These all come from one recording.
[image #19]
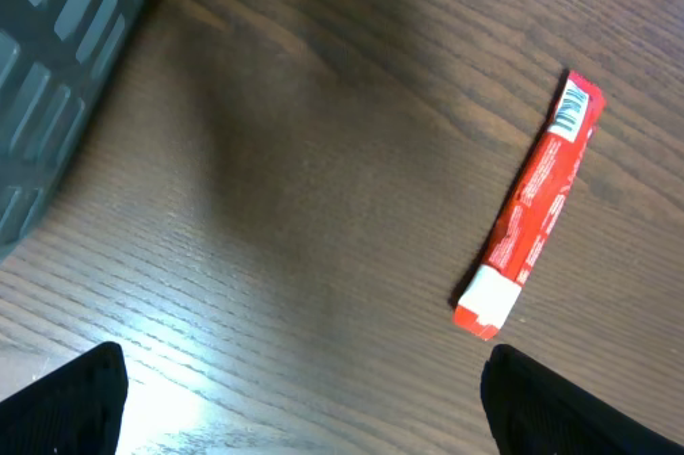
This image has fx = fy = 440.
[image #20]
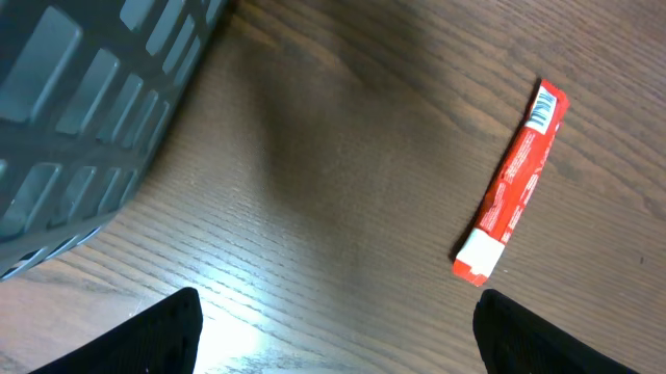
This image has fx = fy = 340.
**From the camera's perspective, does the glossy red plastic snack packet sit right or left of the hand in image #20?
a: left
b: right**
b

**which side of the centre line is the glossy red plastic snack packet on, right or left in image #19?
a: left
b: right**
b

